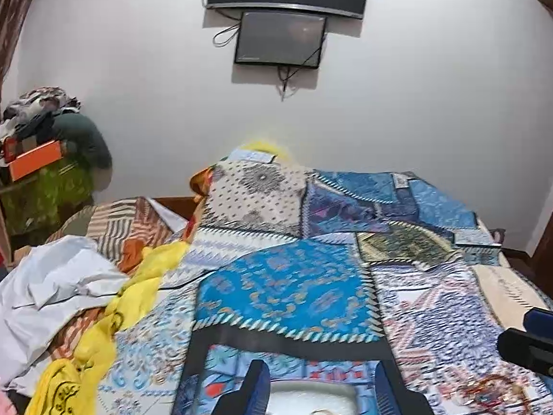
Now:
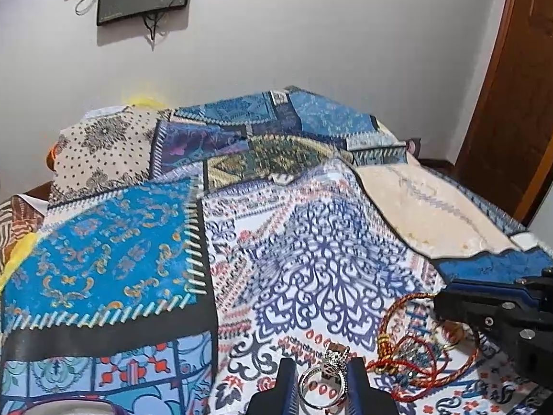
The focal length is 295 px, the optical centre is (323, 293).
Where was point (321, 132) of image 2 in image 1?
[435, 223]
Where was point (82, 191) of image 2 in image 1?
[238, 223]
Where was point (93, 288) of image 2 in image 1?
[295, 312]
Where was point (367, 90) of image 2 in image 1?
[464, 177]
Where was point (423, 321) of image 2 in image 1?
[512, 372]
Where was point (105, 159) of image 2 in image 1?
[263, 203]
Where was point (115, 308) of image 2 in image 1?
[316, 331]
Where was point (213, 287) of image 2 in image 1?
[386, 334]
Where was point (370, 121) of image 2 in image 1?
[473, 218]
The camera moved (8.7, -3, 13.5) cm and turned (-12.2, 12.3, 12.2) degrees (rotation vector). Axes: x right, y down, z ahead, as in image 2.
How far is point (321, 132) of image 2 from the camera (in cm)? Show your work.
Same point in image 1: (435, 223)
Lens distortion: too large to triangulate
Depth by eye ≈ 59.7 cm
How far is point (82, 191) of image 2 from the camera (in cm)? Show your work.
Same point in image 1: (238, 223)
Lens distortion: too large to triangulate
Depth by eye ≈ 36.6 cm
